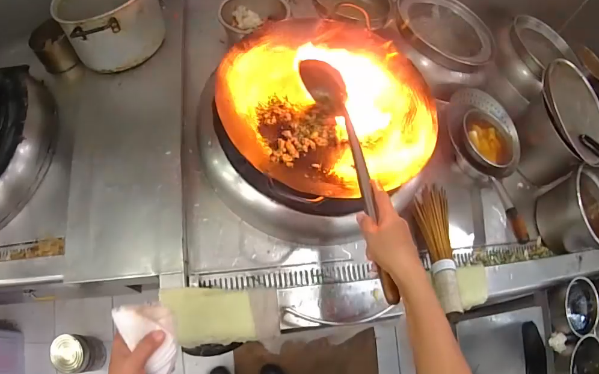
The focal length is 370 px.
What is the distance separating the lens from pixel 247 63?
0.762m

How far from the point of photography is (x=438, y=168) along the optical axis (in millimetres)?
980

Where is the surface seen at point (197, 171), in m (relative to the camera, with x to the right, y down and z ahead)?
(-0.236, -0.039, 0.846)

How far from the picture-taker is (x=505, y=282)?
78.2cm

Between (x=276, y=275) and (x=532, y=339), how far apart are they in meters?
1.567

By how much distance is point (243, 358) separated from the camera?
1.405 m

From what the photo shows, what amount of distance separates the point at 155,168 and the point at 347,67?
0.479m

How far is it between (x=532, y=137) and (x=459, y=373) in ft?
2.702

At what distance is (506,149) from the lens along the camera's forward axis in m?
0.928

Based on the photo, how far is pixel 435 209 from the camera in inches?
31.44

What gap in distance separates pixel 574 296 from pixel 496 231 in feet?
0.998

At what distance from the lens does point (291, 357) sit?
141.3cm

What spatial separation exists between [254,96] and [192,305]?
447 mm

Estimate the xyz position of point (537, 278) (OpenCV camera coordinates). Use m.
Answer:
(0.640, 0.202, 0.807)

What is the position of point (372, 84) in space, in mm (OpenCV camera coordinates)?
(166, -230, 792)

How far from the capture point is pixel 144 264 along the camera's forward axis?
687mm

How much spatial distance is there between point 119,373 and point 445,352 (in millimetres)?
402

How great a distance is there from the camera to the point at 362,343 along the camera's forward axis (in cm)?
146.5
